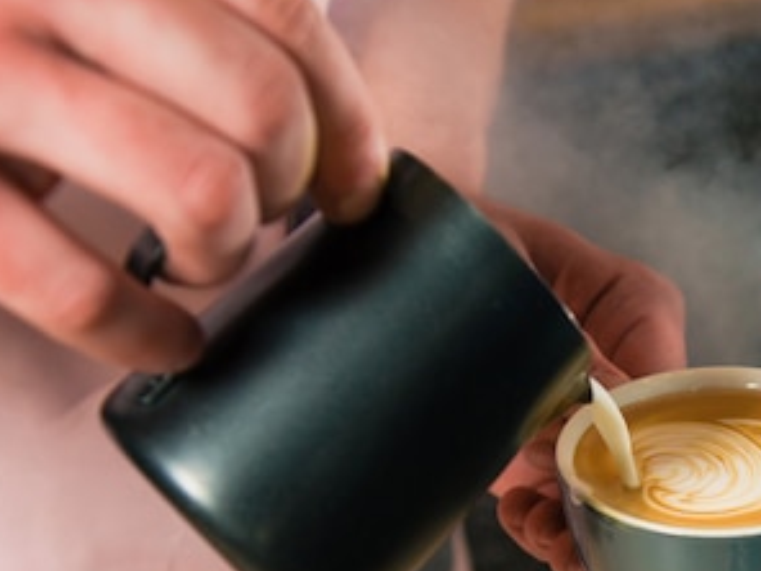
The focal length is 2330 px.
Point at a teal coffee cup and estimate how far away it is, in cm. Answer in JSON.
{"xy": [726, 513], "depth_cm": 68.2}
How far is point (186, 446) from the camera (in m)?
0.567
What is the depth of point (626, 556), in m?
0.654
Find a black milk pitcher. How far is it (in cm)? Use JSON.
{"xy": [356, 402], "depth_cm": 57.6}
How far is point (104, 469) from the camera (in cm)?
85.7
